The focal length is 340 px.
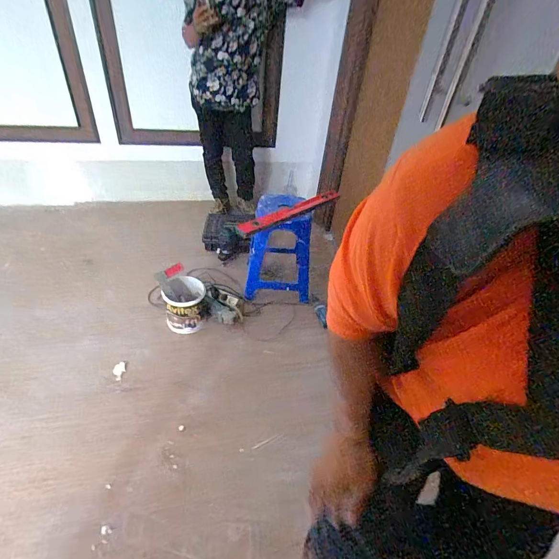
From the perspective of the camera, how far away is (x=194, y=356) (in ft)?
4.54

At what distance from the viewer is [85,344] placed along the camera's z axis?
1.33m

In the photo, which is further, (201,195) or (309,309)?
(201,195)

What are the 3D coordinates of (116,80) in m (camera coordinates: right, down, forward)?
(-0.790, -0.963, 1.664)

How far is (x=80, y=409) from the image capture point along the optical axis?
1.19m

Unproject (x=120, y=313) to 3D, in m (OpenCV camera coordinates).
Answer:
(-0.687, 0.148, 1.486)

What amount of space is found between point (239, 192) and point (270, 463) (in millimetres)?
1595

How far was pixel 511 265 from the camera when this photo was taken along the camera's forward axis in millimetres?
275

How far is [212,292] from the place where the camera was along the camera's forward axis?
155.4cm

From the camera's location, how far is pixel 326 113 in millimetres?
2297

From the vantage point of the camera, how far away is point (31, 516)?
96.1 cm

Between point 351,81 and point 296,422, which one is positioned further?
point 351,81

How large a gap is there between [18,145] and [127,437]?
5.456 ft

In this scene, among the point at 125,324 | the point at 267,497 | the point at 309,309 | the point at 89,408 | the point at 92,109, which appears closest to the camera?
the point at 267,497

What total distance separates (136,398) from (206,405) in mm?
250

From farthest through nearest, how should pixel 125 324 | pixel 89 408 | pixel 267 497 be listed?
pixel 125 324 > pixel 89 408 > pixel 267 497

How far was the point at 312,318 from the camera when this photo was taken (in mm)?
1569

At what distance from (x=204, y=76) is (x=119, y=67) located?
1.370 feet

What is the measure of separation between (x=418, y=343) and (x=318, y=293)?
1341mm

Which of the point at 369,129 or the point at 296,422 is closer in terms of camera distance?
the point at 296,422

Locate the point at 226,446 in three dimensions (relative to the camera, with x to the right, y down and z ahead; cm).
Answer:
(-17.6, 55.6, 114.5)

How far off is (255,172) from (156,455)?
5.275ft

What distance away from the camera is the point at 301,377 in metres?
1.36
